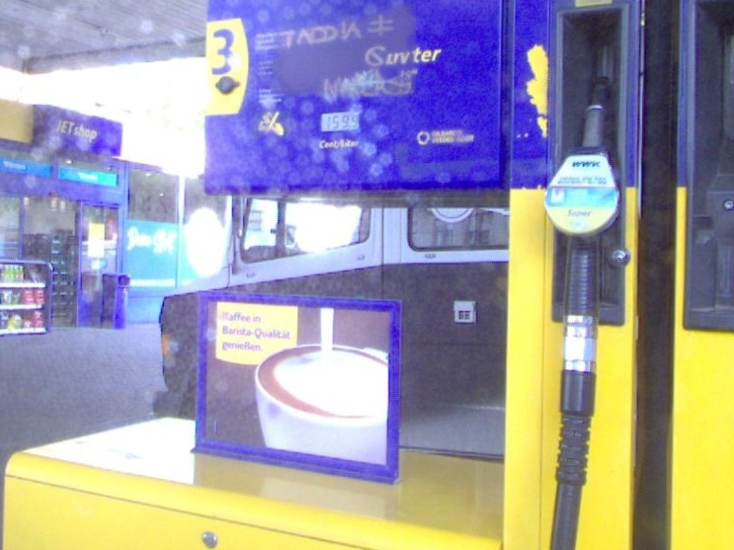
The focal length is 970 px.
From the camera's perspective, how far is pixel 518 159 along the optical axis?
48.5 inches

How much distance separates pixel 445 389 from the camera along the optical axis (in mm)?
5694

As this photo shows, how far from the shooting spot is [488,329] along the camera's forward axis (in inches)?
218

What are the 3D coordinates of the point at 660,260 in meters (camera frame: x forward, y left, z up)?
(1.32, -0.37, 0.02)

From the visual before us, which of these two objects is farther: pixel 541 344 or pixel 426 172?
pixel 541 344

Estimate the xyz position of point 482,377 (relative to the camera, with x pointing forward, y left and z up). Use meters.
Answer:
(5.51, -0.62, -0.53)

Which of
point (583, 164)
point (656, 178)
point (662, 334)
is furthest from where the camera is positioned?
point (662, 334)

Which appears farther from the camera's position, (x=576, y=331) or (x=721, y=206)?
(x=576, y=331)

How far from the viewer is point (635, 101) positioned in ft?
4.78

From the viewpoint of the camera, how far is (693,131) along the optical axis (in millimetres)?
1493

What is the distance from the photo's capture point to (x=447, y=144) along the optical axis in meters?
1.26

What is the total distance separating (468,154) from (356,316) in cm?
435

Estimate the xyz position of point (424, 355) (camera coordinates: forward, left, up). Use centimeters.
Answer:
(561, -32, -43)

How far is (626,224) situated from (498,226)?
26cm

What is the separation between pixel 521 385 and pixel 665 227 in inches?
169

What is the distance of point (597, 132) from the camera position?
52.5 inches

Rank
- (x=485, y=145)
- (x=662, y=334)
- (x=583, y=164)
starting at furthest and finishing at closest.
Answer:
(x=662, y=334) → (x=485, y=145) → (x=583, y=164)

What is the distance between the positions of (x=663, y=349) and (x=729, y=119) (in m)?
4.02

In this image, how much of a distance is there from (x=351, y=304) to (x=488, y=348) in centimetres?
84

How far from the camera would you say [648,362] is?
5.21 m

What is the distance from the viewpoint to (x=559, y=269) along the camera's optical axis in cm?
147

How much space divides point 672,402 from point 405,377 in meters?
1.37

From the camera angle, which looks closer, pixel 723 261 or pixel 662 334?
pixel 723 261
